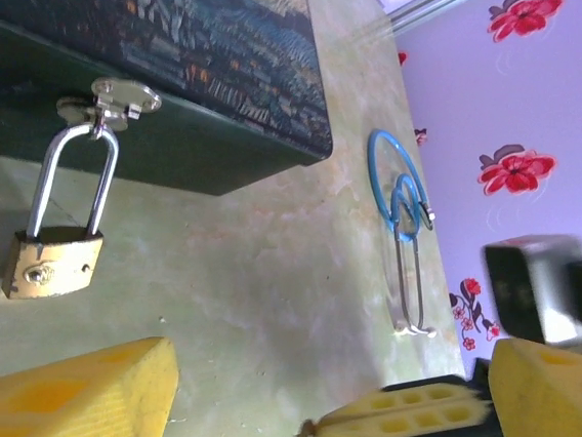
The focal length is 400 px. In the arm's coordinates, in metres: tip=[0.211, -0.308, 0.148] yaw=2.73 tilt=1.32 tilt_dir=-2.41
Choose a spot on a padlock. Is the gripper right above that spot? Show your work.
Padlock: at (53, 260)
Spot straight below the gripper: (42, 378)
Error right in the image ~ -0.021 m, after correcting for the viewing angle (in raw pixels, the point is right of the landing spot)
Error up in the image ~ 0.036 m
Image right, in the arm's axes = (cos(yaw), sin(yaw)) = (cos(2.73), sin(2.73)) = (-0.916, 0.400)
Image up, in the arm's axes = (-sin(yaw), cos(yaw)) = (-0.400, -0.916)
Move = error right * image right + error up * image up = -0.021 * (-0.916, 0.400) + 0.036 * (-0.400, -0.916) = (0.005, -0.041) m
Target = tip + move = (0.211, -0.308) + (0.005, -0.041) = (0.216, -0.349) m
Distance to move = sqrt(0.005**2 + (-0.041)**2) = 0.041 m
Lined up (within 0.02 m)? 0.041 >= 0.02, so no
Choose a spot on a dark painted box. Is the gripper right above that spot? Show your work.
Dark painted box: at (215, 34)
Spot straight below the gripper: (42, 378)
Error right in the image ~ -0.023 m, after correcting for the viewing angle (in raw pixels, the point is right of the landing spot)
Error up in the image ~ 0.124 m
Image right, in the arm's axes = (cos(yaw), sin(yaw)) = (cos(2.73), sin(2.73)) = (-0.916, 0.400)
Image up, in the arm's axes = (-sin(yaw), cos(yaw)) = (-0.400, -0.916)
Move = error right * image right + error up * image up = -0.023 * (-0.916, 0.400) + 0.124 * (-0.400, -0.916) = (-0.029, -0.123) m
Target = tip + move = (0.211, -0.308) + (-0.029, -0.123) = (0.182, -0.431) m
Distance to move = sqrt((-0.029)**2 + (-0.123)**2) = 0.126 m
Lined up (within 0.02 m)? 0.126 >= 0.02, so no
